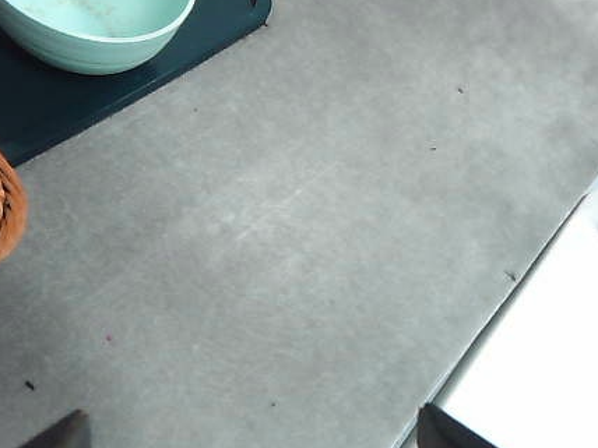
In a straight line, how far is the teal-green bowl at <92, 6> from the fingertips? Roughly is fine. 14 inches
